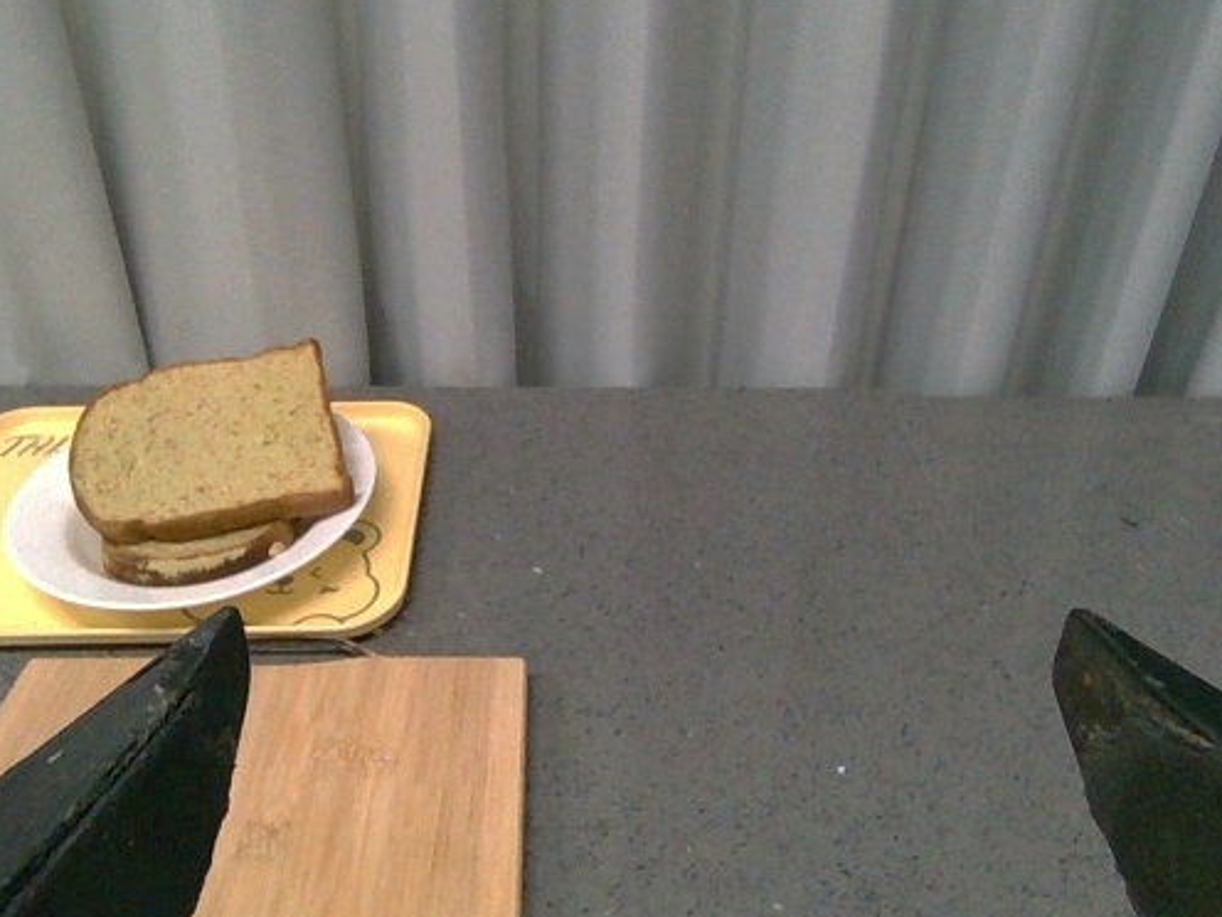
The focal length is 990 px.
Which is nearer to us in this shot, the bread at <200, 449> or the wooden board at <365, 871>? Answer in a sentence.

That's the wooden board.

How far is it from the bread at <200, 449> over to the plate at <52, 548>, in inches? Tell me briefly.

Roughly 3.8 inches.

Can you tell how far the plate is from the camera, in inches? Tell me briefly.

Estimated at 20.4 inches.

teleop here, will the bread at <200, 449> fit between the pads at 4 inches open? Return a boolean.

false

